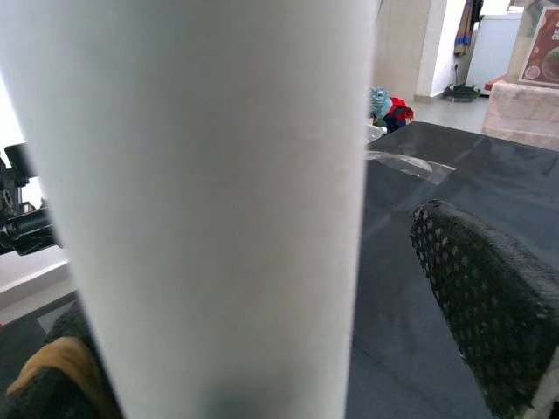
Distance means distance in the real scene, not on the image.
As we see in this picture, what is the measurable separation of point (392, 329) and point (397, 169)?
0.298 metres

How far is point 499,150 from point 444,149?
86 mm

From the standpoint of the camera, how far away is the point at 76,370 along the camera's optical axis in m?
0.061

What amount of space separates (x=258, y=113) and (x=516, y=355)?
0.060 metres

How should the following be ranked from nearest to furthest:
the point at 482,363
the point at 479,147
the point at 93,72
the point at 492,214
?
the point at 93,72
the point at 482,363
the point at 492,214
the point at 479,147

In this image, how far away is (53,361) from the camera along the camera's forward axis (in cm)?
6.1

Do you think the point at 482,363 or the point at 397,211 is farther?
the point at 397,211

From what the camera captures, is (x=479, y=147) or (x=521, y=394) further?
(x=479, y=147)

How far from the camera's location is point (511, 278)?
6.3 cm

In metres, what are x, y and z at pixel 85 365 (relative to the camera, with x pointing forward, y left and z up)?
(0.062, 0.035, -0.029)

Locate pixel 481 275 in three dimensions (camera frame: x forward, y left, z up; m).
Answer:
(0.069, -0.040, -0.014)

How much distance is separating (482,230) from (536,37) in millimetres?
1097

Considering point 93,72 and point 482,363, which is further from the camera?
point 482,363

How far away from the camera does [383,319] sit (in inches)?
10.93

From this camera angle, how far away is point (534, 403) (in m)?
0.061

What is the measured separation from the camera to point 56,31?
0.161ft

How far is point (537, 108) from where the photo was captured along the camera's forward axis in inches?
35.37

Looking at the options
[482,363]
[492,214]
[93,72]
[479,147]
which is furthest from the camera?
[479,147]

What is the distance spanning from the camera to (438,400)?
0.221 m

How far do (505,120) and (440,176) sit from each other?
24.84 inches

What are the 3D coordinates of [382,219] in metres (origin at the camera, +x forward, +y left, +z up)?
(0.401, -0.116, -0.018)

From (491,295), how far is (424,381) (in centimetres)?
20.1

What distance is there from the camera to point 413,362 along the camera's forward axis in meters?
0.244
